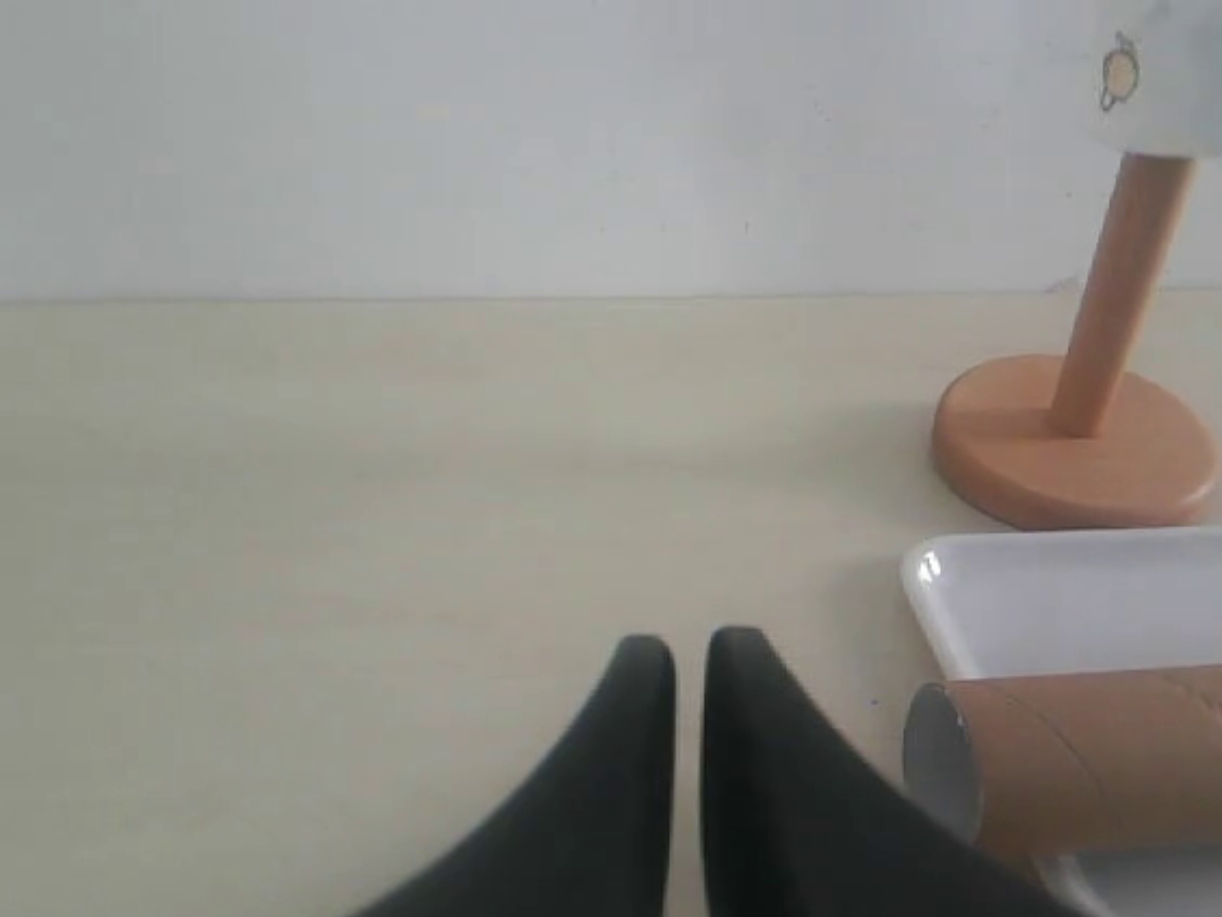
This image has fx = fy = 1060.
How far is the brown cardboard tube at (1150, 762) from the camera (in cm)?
30.3
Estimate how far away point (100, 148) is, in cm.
58.9
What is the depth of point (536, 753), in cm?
35.5
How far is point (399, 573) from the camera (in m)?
0.433
